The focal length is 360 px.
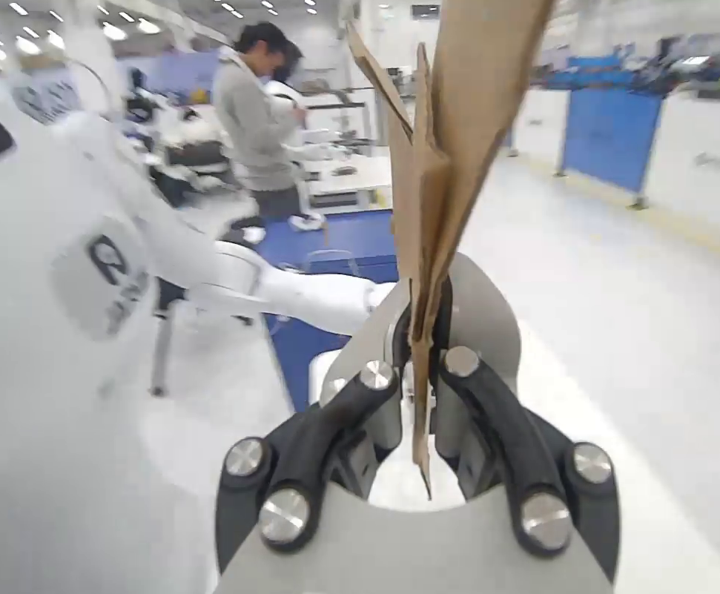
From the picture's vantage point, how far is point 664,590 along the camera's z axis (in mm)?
441

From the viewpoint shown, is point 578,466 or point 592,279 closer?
point 578,466

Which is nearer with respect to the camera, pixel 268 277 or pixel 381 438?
pixel 381 438

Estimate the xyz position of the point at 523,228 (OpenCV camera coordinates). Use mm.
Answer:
(1621, -669, 3244)

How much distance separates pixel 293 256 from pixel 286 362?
40.0 cm

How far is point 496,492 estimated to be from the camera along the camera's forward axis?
0.062m

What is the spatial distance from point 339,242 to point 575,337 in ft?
4.942

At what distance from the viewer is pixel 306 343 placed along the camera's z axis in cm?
134.1

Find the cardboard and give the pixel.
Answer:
[445, 147]

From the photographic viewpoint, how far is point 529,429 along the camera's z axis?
69 millimetres

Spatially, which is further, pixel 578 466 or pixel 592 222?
pixel 592 222

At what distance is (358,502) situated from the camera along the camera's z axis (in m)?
0.064

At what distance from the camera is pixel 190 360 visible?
2.142 meters

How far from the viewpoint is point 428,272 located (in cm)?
8.4

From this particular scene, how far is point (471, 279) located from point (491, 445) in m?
0.052

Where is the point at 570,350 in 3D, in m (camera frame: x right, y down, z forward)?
(1.170, 0.295, 1.827)

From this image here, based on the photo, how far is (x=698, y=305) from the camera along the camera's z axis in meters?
1.988

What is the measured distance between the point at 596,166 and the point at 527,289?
8.215ft
